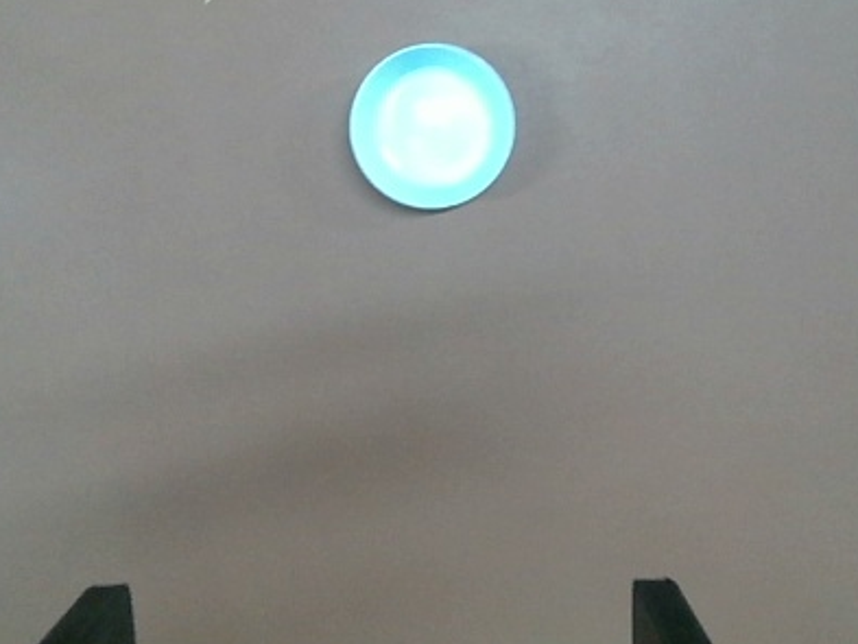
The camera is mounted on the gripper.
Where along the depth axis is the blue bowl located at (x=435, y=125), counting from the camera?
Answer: 0.660 metres
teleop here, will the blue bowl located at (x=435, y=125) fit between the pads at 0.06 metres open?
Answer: no
